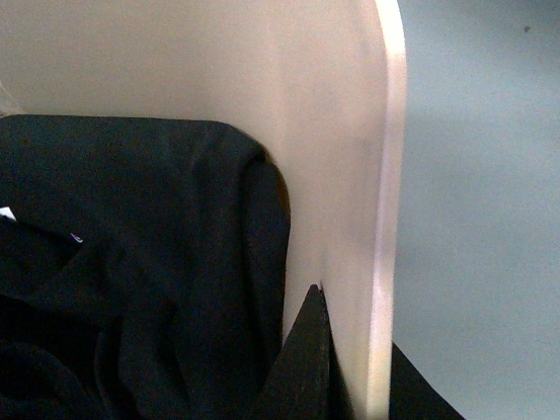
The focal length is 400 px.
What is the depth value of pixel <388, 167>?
The camera is 0.063m from pixel <388, 167>.
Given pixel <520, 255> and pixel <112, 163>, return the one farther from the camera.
Pixel <520, 255> sits farther back.
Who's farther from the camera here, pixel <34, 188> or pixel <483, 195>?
The more distant is pixel <483, 195>.
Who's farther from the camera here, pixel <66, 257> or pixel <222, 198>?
It would be pixel <66, 257>.
